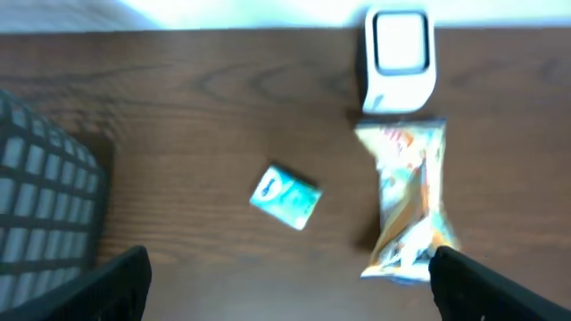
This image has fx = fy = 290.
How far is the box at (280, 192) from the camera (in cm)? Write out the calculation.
Actual size ≈ 7.6 cm
Edge pixels: (259, 180), (313, 210)
Apparent size = √((313 - 259)² + (210 - 180)²) = 62 px
Distance from the camera = focal length × actual size / apparent size = 290 × 7.6 / 62 = 35.5 cm
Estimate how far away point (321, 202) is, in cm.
38.1
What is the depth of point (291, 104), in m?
0.421
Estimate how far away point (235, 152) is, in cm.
40.1
